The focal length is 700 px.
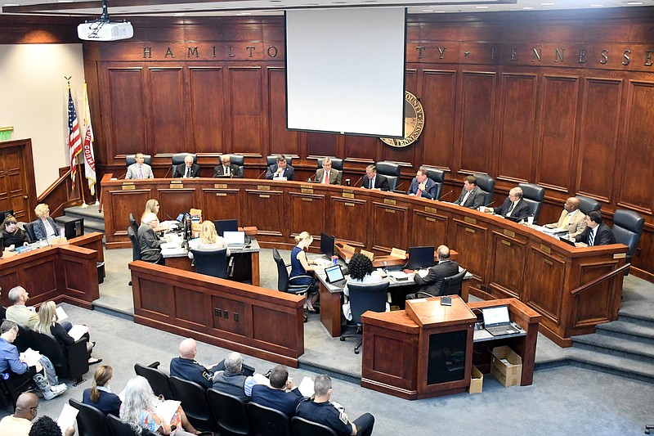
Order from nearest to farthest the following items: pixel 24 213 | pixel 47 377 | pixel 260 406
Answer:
pixel 260 406, pixel 47 377, pixel 24 213

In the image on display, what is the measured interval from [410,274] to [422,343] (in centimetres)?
165

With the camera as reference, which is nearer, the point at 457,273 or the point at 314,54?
the point at 457,273

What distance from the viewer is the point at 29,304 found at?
962cm

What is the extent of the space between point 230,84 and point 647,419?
377 inches

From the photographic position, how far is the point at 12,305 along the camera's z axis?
8000mm

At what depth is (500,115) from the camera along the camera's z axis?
1174 centimetres

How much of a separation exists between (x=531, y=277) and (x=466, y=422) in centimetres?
253

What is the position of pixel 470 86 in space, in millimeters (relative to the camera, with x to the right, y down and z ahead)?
(2463, -2259, 12016)

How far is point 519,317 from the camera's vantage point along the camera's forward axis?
7.70 meters

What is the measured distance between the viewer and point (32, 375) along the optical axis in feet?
24.0

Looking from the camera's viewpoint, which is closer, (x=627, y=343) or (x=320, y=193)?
(x=627, y=343)

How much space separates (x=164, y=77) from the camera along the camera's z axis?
1369cm

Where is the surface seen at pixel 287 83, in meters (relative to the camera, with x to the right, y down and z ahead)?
(-0.72, -2.44, 12.68)

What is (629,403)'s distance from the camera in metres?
7.44

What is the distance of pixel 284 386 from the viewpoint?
19.8 ft

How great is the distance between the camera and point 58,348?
762 centimetres

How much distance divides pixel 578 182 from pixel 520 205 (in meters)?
1.26

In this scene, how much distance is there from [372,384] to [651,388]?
10.2 feet

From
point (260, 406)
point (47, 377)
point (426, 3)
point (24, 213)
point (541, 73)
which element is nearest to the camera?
point (260, 406)

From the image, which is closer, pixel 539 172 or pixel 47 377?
pixel 47 377

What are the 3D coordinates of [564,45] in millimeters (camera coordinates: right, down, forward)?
(3613, -2624, 10648)

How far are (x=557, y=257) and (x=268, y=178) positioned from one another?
5761 millimetres
